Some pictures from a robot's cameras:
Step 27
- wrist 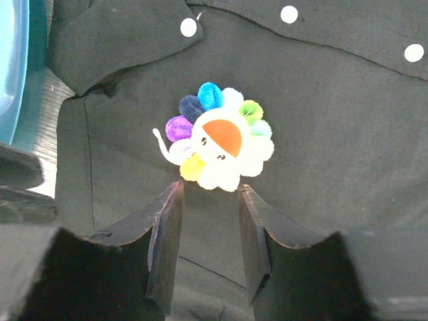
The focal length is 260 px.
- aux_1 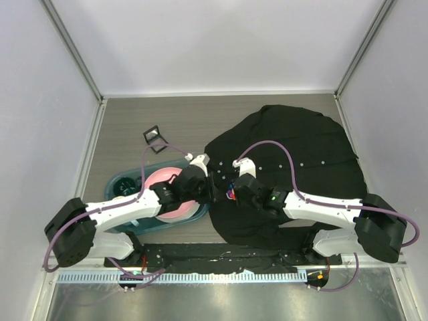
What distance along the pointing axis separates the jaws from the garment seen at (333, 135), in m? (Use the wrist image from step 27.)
0.051 metres.
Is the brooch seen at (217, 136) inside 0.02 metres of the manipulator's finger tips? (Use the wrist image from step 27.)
No.
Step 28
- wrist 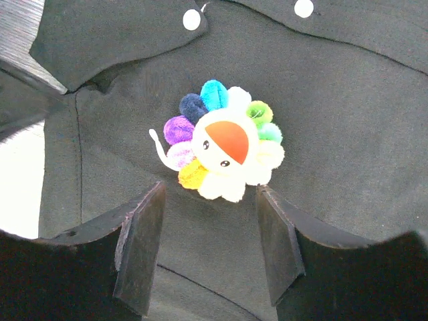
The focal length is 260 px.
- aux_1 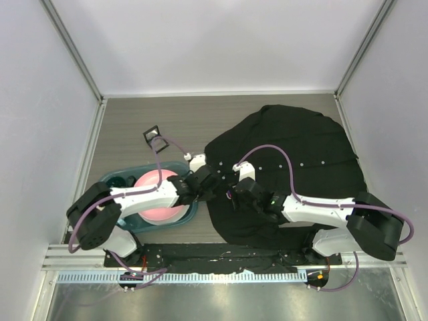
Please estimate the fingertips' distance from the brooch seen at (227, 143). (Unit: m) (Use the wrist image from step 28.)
0.030 metres.
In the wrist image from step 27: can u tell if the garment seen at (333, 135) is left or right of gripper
Right.
